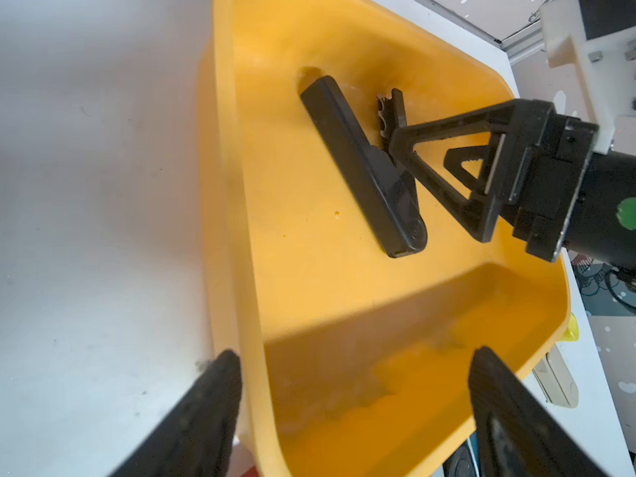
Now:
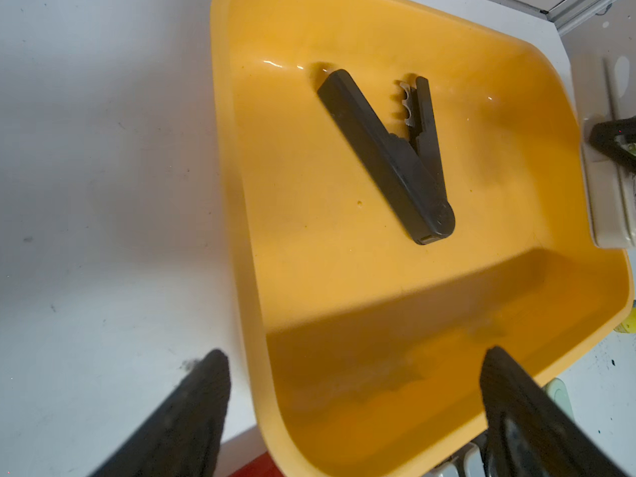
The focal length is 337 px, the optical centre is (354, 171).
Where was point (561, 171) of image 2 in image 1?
hidden
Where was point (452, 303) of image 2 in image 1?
[417, 314]
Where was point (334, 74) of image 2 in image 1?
[321, 79]
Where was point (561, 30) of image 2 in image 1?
[512, 59]
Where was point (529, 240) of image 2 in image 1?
[483, 255]
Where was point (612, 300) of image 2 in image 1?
[554, 312]
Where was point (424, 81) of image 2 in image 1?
[399, 94]
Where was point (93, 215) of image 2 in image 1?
[47, 215]
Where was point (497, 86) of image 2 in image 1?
[463, 107]
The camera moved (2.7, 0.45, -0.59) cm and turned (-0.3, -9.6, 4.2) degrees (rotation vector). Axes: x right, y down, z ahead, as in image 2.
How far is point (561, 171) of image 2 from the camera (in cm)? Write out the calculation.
Same point in image 1: hidden, so can't triangulate
Depth ≈ 34.9 cm
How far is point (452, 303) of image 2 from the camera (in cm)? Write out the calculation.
Same point in image 1: (417, 314)
Lens distortion: small, but non-square pixels can throw off triangulation
Depth ≈ 27.1 cm
